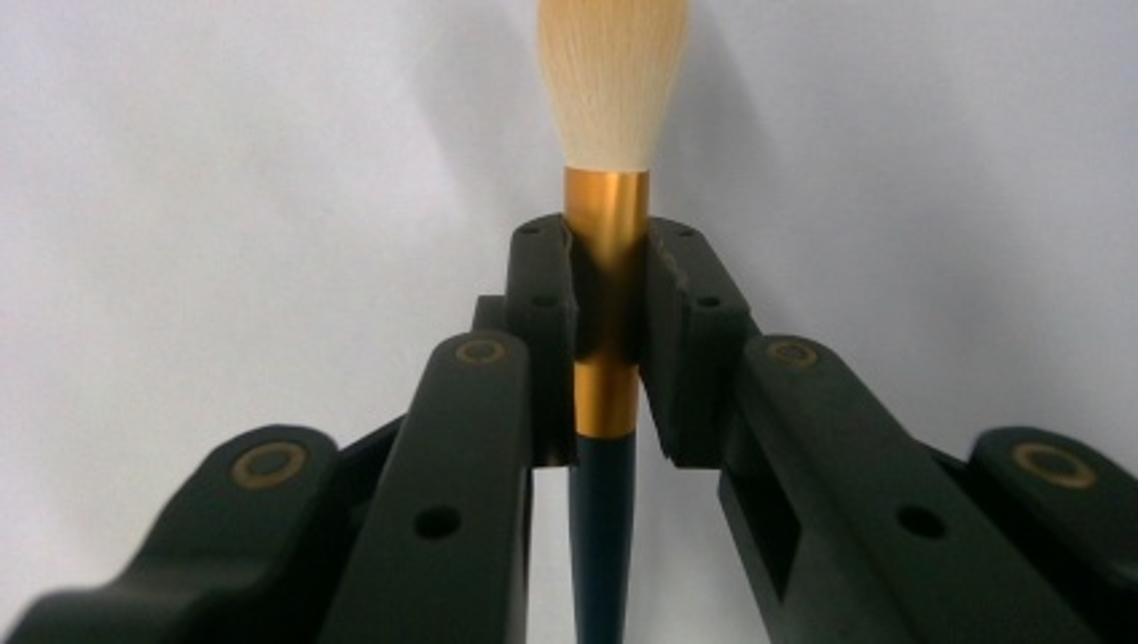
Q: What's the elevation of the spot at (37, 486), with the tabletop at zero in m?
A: 0.000 m
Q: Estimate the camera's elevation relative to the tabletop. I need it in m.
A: 0.137 m
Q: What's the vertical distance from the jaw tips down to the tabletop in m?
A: 0.032 m
